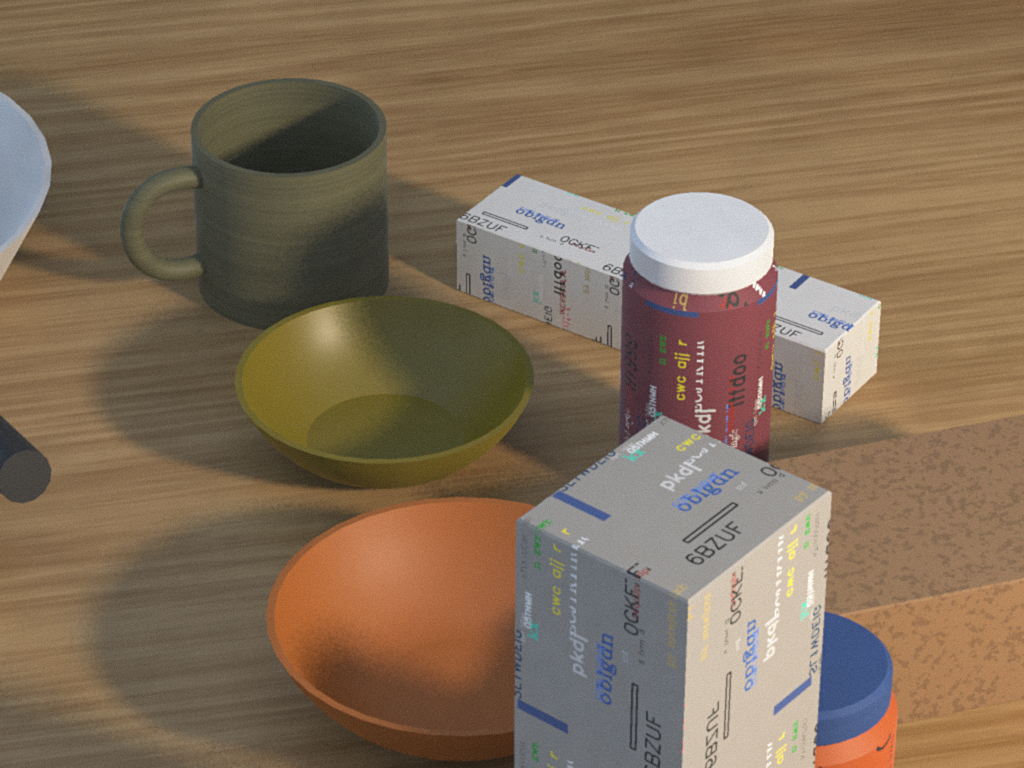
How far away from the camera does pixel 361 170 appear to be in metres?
1.647

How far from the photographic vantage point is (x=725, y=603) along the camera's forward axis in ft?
3.859

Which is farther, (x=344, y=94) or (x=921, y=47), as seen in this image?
(x=921, y=47)

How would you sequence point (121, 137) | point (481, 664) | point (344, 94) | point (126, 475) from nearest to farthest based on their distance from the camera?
point (481, 664) < point (126, 475) < point (344, 94) < point (121, 137)

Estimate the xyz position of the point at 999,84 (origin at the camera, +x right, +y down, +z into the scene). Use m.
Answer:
(0.235, -0.145, 1.858)

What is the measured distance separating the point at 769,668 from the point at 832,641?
0.107 metres

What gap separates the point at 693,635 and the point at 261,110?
59.6cm

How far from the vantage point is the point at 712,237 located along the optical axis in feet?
4.948

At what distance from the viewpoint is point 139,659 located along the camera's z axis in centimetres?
148.5

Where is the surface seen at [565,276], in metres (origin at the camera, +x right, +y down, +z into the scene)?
(0.023, -0.046, 1.662)

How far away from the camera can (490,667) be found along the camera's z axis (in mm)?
1476

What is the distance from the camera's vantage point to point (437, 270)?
5.635 ft

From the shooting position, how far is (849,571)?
143.7cm

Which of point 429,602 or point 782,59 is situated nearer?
point 429,602

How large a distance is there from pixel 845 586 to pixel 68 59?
60.7 centimetres

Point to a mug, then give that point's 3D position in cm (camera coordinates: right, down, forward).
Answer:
[277,219], at (-10.0, -7.0, 164.3)

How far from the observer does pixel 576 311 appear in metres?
1.668

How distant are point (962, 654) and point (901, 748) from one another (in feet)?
0.138
